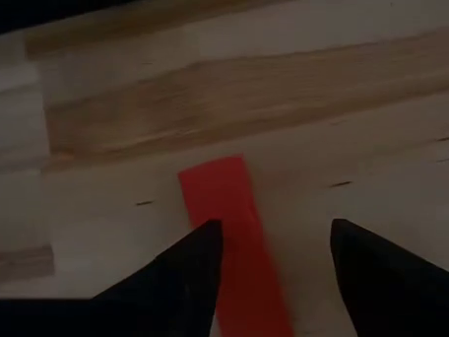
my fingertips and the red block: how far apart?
3.9 centimeters
